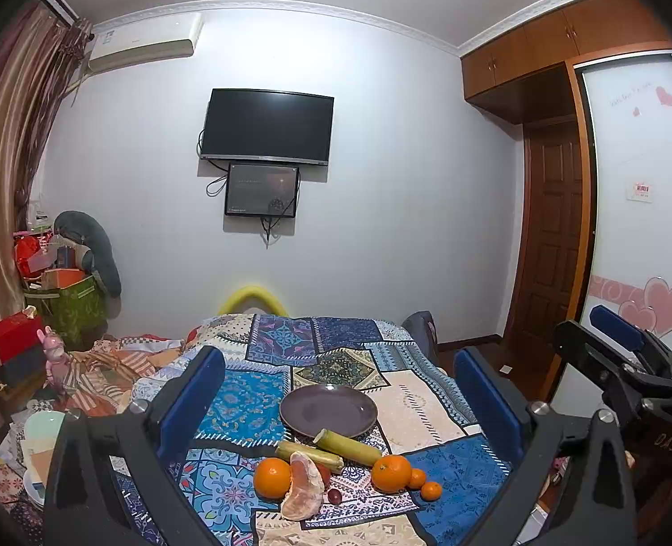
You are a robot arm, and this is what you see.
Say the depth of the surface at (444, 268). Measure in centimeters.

189.7 centimeters.

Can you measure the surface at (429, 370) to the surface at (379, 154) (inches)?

Just about 53.3 inches.

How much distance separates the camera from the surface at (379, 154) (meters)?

I'd say 1.607 meters.

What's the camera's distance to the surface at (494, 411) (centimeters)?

Maybe 7.8 centimeters.

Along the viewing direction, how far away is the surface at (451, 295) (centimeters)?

Roughly 196.7 centimeters.

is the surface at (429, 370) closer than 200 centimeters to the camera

Yes.

